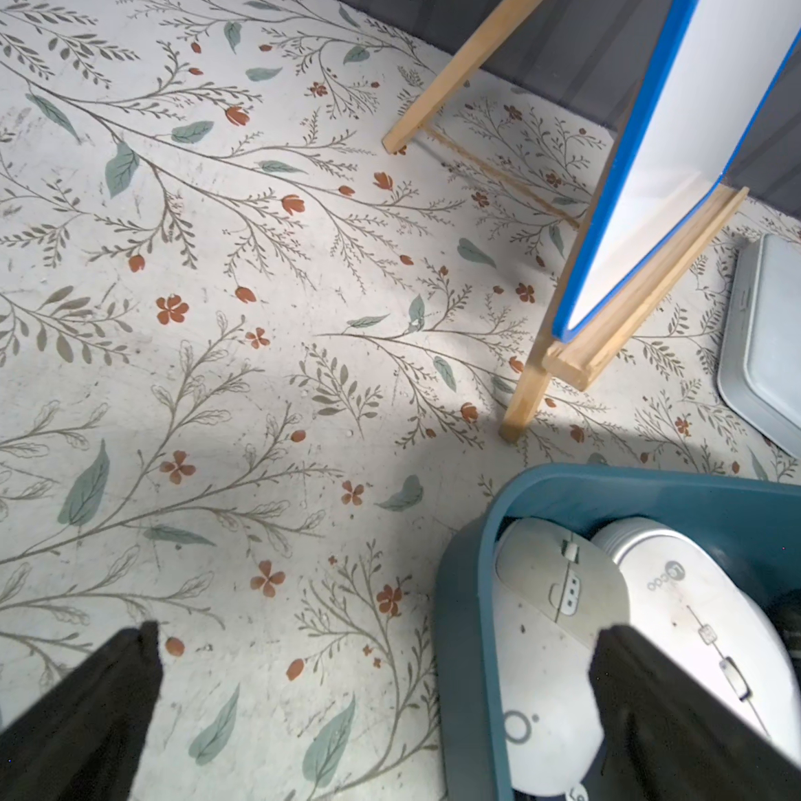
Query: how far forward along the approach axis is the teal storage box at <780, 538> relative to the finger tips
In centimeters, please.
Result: About 13.8 centimeters, forward only.
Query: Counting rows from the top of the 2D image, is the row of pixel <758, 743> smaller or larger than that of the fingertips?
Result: The row number is larger for pixel <758, 743>.
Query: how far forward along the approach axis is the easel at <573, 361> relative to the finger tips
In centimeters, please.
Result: About 12.2 centimeters, forward only.
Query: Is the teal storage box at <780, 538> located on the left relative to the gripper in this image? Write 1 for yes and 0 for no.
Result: 0
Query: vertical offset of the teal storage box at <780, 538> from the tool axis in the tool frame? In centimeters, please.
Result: You'd move 10.4 centimeters down.
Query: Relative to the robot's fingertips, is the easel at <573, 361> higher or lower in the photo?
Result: In the photo, the easel at <573, 361> appears higher than the robot's fingertips.
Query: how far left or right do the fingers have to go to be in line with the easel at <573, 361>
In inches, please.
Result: It's 3.5 inches right.
